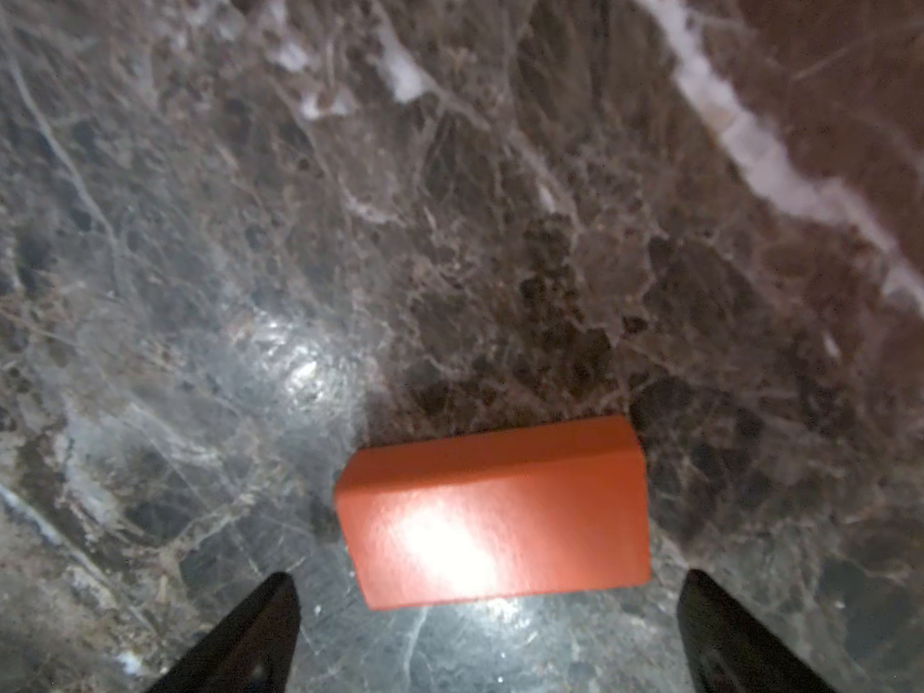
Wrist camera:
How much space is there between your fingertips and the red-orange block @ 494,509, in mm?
~25 millimeters

